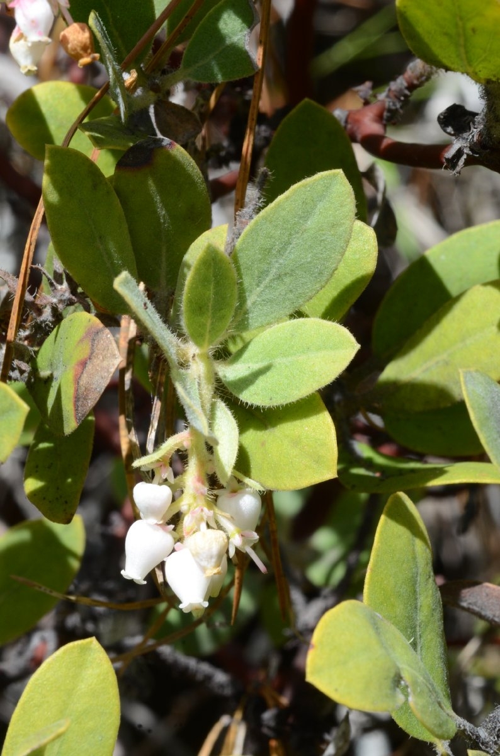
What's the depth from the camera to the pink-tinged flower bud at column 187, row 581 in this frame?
Approximately 5.3 inches.

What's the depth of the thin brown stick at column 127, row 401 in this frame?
Approximately 6.6 inches.

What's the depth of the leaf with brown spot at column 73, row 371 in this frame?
Approximately 5.6 inches.

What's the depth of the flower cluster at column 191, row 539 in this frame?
Approximately 5.3 inches.

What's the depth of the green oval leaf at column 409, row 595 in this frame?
Approximately 5.6 inches.

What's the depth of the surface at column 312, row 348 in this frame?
Approximately 5.4 inches.

